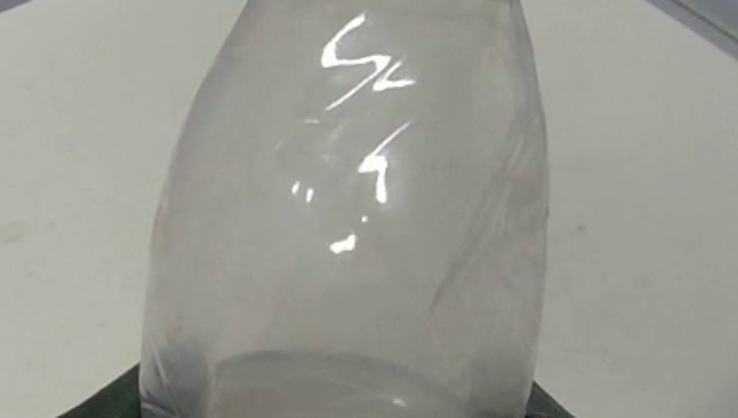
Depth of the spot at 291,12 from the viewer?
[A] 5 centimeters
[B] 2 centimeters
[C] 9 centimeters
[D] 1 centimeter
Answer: C
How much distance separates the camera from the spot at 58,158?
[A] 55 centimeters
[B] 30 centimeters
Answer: A
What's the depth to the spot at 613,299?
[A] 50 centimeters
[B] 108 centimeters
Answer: A
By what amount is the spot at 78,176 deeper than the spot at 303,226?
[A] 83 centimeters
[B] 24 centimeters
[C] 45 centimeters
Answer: C
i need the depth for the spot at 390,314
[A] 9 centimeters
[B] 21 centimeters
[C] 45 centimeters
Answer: A
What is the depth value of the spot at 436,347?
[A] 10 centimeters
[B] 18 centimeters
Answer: A
